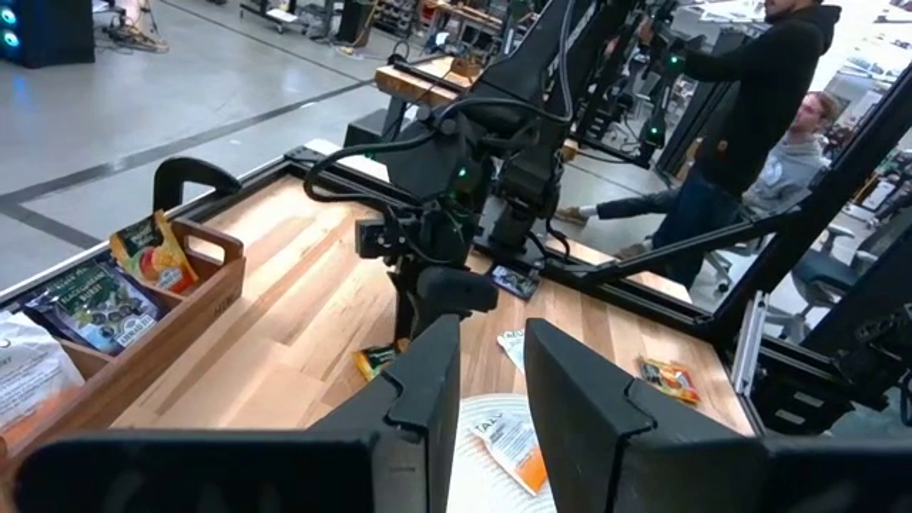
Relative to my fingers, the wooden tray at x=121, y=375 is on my left.
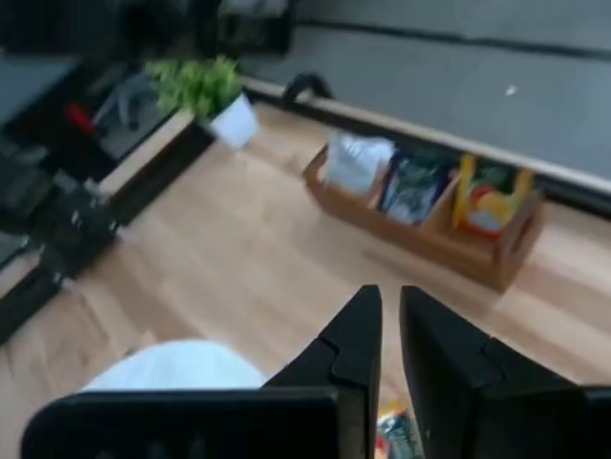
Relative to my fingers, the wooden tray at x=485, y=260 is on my right.
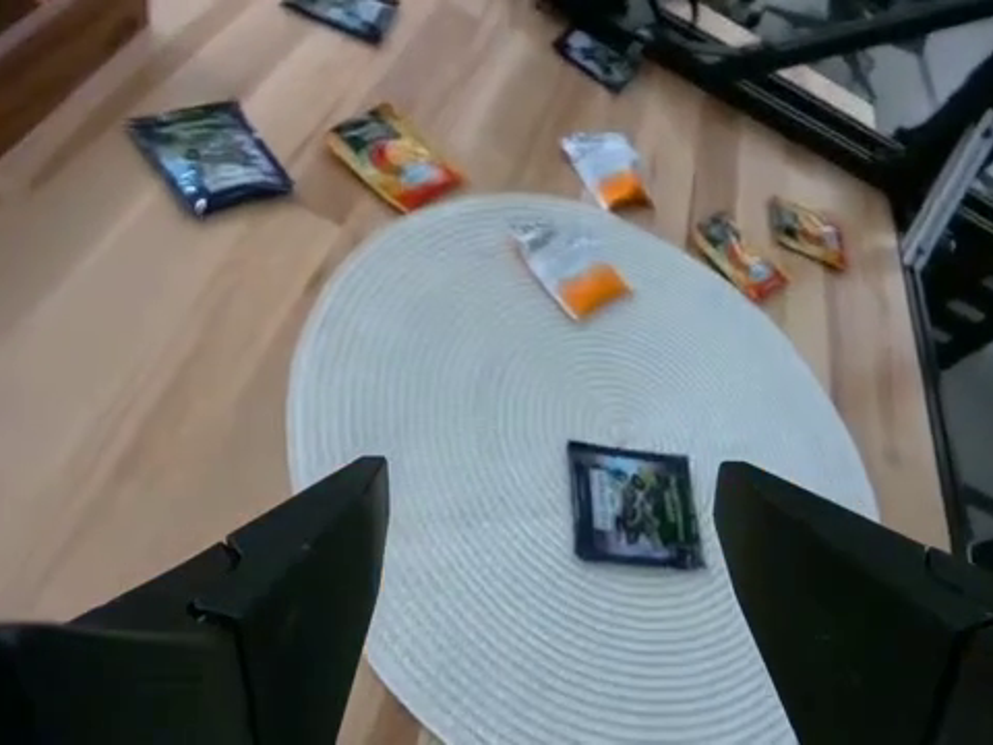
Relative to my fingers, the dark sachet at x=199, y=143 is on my left.
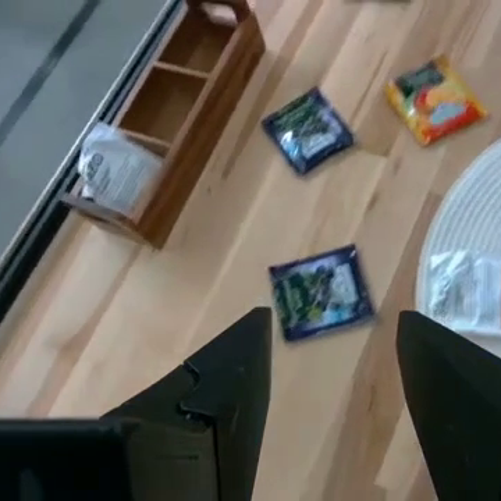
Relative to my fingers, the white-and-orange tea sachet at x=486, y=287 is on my right.
